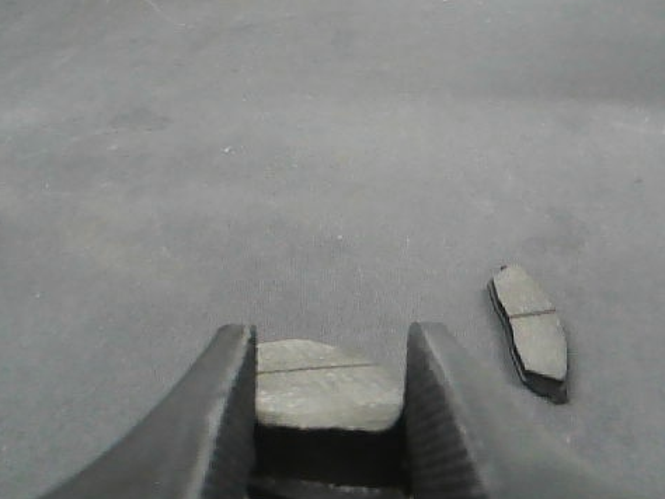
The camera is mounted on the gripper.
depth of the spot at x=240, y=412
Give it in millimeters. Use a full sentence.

The spot at x=240, y=412 sits 104 mm from the camera.

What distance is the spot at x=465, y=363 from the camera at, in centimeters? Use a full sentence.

From where the picture was taken, the spot at x=465, y=363 is about 10.9 cm away.

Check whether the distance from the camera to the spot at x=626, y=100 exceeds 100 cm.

no

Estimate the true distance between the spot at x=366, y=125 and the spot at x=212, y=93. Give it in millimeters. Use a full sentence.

Taking depth into account, the spot at x=366, y=125 and the spot at x=212, y=93 are 192 mm apart.

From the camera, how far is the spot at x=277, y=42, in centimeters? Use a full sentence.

The z-distance from the camera to the spot at x=277, y=42 is 84.8 cm.

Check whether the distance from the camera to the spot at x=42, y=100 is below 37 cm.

no

